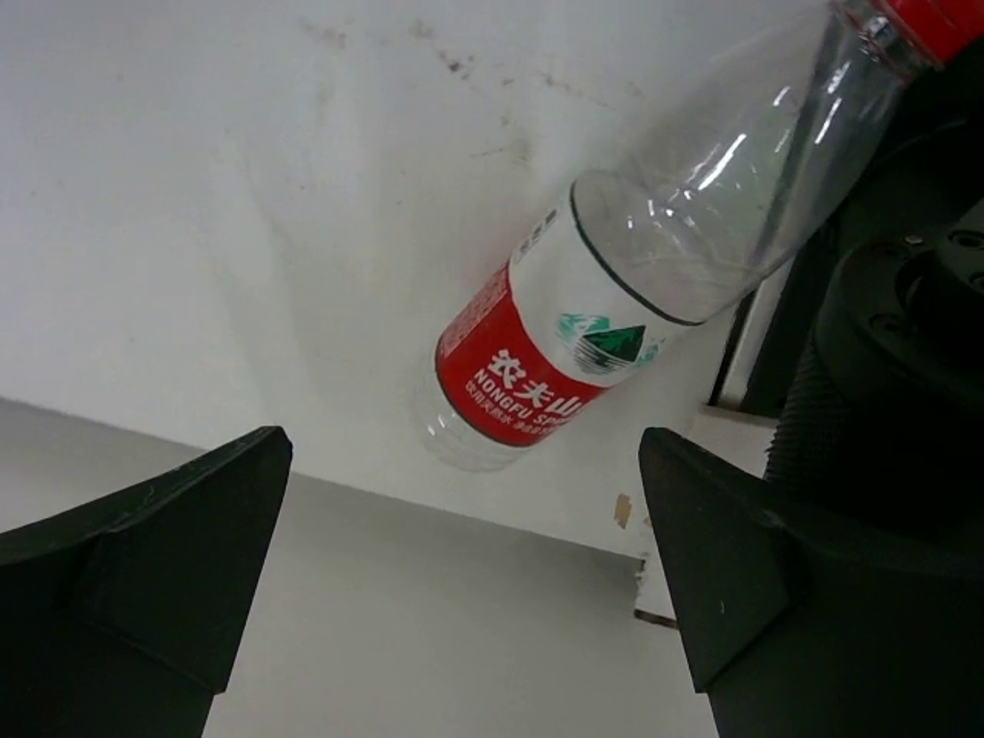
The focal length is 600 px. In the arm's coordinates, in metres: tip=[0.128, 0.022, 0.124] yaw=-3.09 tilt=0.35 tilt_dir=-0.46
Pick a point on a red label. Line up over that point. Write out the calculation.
Red label: at (497, 377)
Going straight down, the gripper lands at: (535, 306)
Gap right in the picture: about -0.013 m
Gap up in the picture: about -0.031 m
Picture right, in the arm's axes = (cos(yaw), sin(yaw)) = (cos(-3.09), sin(-3.09)) = (-0.999, -0.052)
Picture up, in the arm's axes = (-sin(yaw), cos(yaw)) = (0.052, -0.999)
Move = gap right * picture right + gap up * picture up = -0.013 * (-0.999, -0.052) + (-0.031) * (0.052, -0.999) = (0.011, 0.032) m
Target = tip + move = (0.128, 0.022) + (0.011, 0.032) = (0.139, 0.054) m
Length of the move = sqrt(0.011^2 + 0.032^2) = 0.034 m
Lined up already (within 0.02 m)? 0.034 >= 0.02, so no
